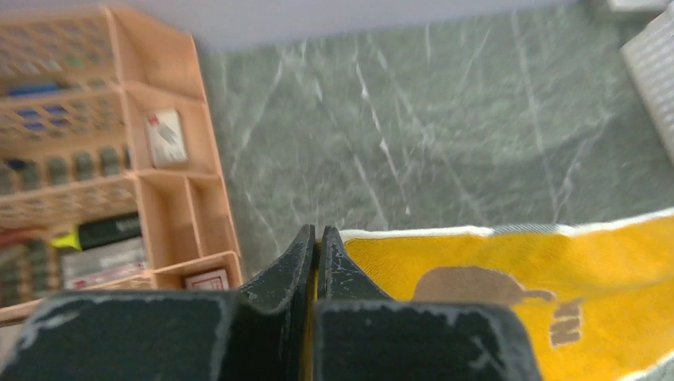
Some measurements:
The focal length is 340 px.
the spot at pixel (617, 35) to the spot at pixel (286, 162) straight line (inches) ... 22.5
3D dist the spot at pixel (226, 205) to the spot at pixel (369, 60) (inches) ... 10.3
the spot at pixel (29, 19) distance from viewpoint (inches) ... 12.0
range offset the spot at pixel (617, 35) behind the spot at pixel (286, 162) (inches) ... 6.0
the spot at pixel (177, 140) range from camera (inches) ... 13.1
the spot at pixel (369, 60) depth from viewpoint (inches) ... 17.6
farther from lens, the spot at pixel (226, 205) or the spot at pixel (382, 80) ... spot at pixel (382, 80)
3D distance between the spot at pixel (29, 19) and the spot at pixel (177, 140) (inches) ... 6.4
